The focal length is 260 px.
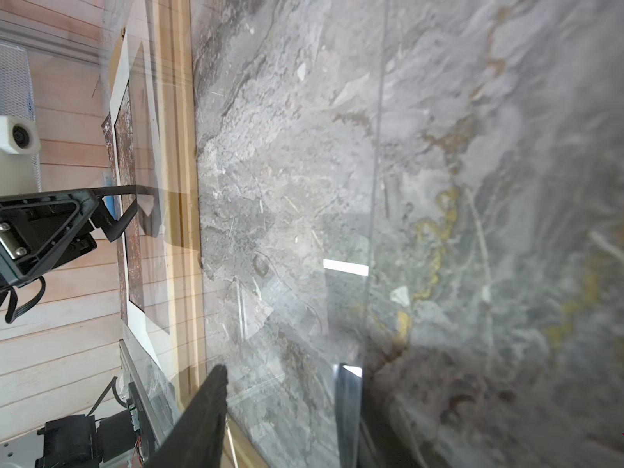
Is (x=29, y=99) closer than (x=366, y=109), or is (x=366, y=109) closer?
(x=366, y=109)

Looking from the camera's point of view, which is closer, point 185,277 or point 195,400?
point 195,400

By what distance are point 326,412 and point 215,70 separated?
181mm

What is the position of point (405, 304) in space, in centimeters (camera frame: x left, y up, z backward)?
(-2.7, -2.0, -8.2)

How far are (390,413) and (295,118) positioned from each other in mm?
106

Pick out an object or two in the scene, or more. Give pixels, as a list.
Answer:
- clear pane [288, 203]

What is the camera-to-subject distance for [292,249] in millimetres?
116

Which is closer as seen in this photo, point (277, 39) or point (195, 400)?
point (195, 400)

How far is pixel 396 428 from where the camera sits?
88 millimetres

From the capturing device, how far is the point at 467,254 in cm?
7.0

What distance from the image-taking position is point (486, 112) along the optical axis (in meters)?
0.065

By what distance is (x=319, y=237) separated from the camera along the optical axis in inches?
4.08

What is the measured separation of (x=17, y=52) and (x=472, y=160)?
0.806m

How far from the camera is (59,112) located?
0.576 metres

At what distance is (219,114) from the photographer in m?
0.155

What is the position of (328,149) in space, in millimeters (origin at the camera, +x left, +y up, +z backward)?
(-5, 29, -97)

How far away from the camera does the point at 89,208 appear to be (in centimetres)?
19.3

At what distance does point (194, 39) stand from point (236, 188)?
11.2 cm
